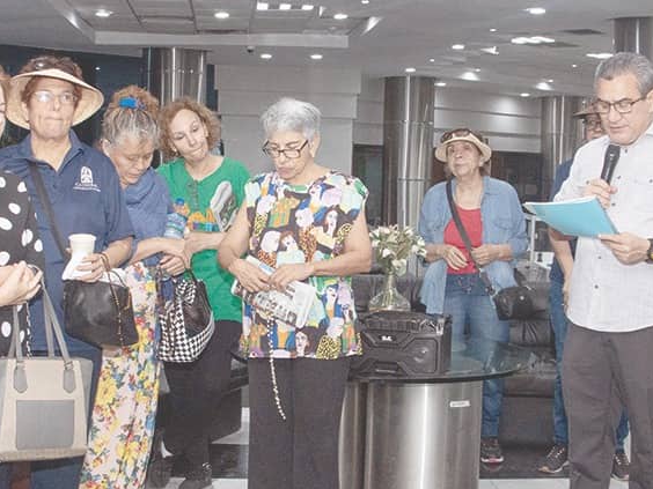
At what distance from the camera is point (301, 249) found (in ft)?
12.8

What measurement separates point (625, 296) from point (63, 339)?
6.35 ft

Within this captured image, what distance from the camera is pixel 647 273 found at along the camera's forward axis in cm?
385

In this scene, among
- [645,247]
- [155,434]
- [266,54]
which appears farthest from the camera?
[266,54]

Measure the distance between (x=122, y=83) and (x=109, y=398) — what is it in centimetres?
1300

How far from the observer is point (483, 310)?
5.61 metres

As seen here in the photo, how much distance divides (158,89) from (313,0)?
16.6 feet

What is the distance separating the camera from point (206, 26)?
13.6m

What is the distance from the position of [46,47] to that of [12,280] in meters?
14.1

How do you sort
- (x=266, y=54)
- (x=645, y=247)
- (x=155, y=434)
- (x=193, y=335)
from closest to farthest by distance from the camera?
(x=645, y=247) < (x=193, y=335) < (x=155, y=434) < (x=266, y=54)

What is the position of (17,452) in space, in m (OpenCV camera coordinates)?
(-0.87, 0.59, 3.02)

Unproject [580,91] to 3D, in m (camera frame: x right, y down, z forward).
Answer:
(5.17, -3.12, 22.83)

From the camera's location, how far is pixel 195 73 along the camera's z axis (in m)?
15.7

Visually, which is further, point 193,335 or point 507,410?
point 507,410

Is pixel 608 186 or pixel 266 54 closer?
pixel 608 186

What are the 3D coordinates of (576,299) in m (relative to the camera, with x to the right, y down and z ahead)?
(0.91, 0.20, 4.07)

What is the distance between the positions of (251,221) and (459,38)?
35.9 ft

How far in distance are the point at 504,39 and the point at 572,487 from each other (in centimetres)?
1104

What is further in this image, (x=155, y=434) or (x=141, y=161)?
(x=155, y=434)

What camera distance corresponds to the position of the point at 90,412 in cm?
362

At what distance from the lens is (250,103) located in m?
18.8

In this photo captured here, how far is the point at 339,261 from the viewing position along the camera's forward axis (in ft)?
12.6

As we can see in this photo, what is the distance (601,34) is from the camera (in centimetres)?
1342
